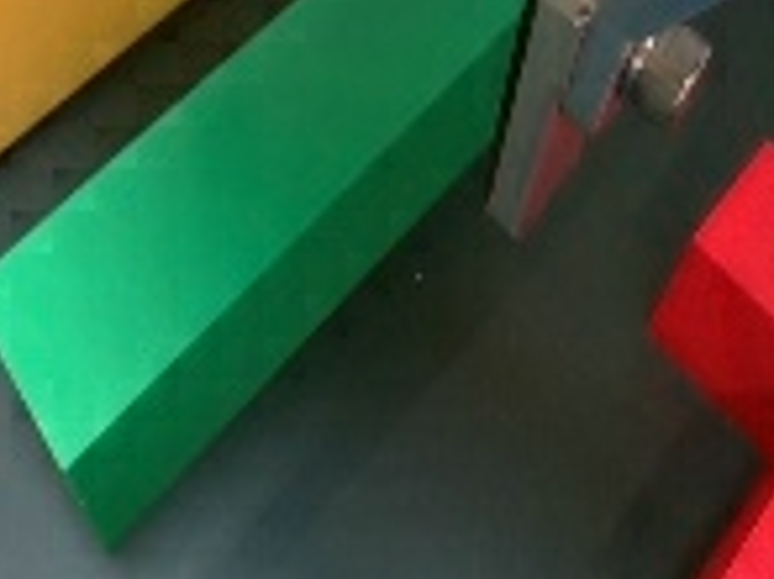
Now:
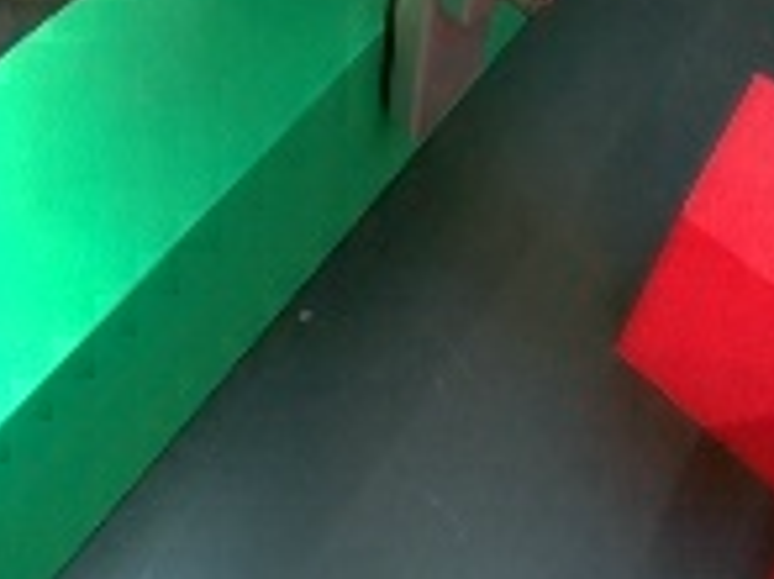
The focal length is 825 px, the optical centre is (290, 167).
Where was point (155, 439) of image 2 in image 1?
[310, 348]
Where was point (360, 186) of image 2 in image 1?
[463, 185]
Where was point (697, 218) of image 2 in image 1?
[705, 244]
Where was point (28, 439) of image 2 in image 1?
[238, 335]
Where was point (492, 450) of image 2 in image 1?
[546, 387]
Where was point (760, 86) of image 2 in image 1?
[768, 150]
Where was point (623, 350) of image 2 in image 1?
[652, 329]
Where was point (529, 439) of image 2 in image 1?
[574, 383]
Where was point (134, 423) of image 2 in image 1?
[296, 335]
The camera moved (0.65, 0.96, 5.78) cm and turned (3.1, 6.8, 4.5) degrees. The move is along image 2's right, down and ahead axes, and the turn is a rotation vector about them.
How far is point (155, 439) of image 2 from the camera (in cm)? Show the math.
In image 1: (310, 348)
Lens distortion: small, but non-square pixels can throw off triangulation
Depth by eye: about 13.1 cm
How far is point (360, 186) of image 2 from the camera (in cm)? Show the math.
In image 1: (463, 185)
Lens distortion: small
With the camera's turn undone = (463, 185) rotated by (-3.1, -6.8, -4.5) degrees = (366, 219)
Parallax in y = 219 - 186 = 33 px
Pixels from centre = 219 - 167 = 52 px
Depth = (focal length * move down - pixels from centre * move ahead) / parallax = (825 * 0.96 - 52 * 5.78) / 33 = (792 - 300.56) / 33 = 491.44 / 33 = 14.9 cm
